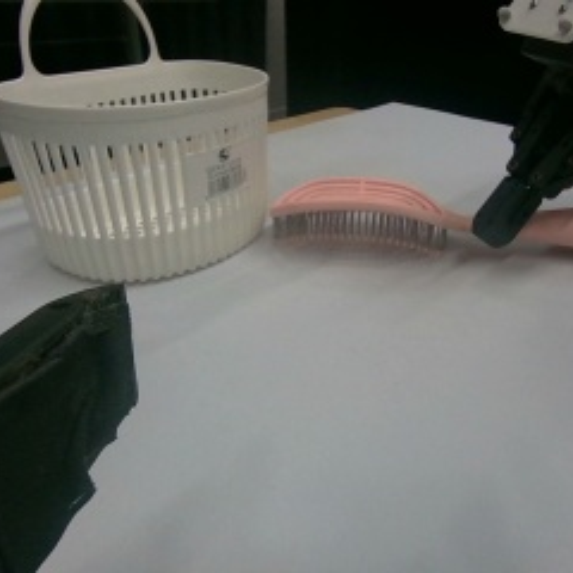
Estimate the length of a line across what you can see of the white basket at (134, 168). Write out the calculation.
Real size ≈ 14.2 cm
Edges: (1, 142), (266, 142)
Apparent size = 266 − 1 = 265 px
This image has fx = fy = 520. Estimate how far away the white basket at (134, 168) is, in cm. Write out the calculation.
Distance = focal length × real size ÷ apparent size = 520 × 14.2 ÷ 265 = 27.9 cm
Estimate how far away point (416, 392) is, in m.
0.23
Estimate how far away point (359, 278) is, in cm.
31.6
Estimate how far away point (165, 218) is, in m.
0.28
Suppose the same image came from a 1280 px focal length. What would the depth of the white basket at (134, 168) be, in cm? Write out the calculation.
Distance = focal length × real size ÷ apparent size = 1280 × 14.2 ÷ 265 = 68.6 cm
